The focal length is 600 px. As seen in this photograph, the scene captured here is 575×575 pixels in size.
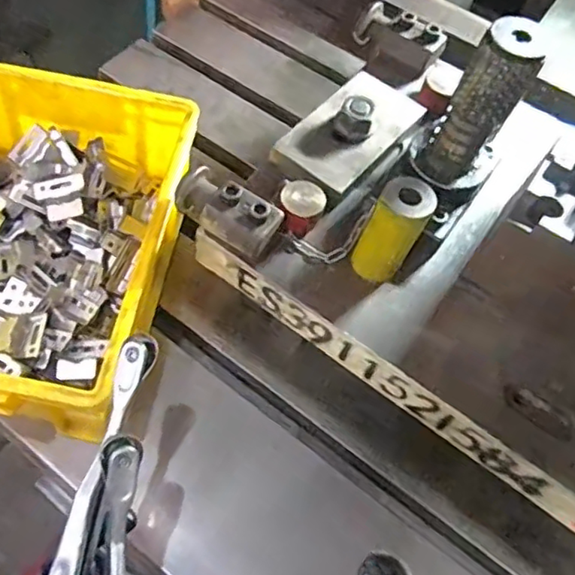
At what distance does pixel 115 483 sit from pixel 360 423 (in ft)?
1.007

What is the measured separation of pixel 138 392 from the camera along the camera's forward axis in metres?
0.575

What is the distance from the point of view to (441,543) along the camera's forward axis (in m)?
0.592

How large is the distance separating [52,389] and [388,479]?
0.341 meters

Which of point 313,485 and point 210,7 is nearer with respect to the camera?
point 313,485

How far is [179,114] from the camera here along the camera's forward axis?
60.2cm

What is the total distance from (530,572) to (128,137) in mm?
572

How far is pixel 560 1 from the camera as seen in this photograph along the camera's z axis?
1.136 meters

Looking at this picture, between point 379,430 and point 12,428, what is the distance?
355mm

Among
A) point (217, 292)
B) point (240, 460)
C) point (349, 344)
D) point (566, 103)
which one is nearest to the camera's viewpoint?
point (349, 344)

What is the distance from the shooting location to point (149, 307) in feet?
1.981

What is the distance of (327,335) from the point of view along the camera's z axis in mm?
529

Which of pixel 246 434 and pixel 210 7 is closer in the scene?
pixel 246 434

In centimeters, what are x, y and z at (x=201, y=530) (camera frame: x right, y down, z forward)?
(-7.8, 21.9, 54.3)

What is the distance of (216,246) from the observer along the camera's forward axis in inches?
21.10

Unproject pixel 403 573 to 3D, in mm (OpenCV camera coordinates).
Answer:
(98, 247, 546)

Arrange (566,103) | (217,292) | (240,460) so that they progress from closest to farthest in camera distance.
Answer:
(240,460) → (217,292) → (566,103)

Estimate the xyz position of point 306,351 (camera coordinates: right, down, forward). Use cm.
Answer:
(1.8, 6.6, 63.5)

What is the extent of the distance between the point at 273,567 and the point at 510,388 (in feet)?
0.851

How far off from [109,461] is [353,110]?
1.234ft

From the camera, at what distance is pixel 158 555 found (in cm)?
51.7

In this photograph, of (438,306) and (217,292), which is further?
(217,292)

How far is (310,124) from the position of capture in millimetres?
583
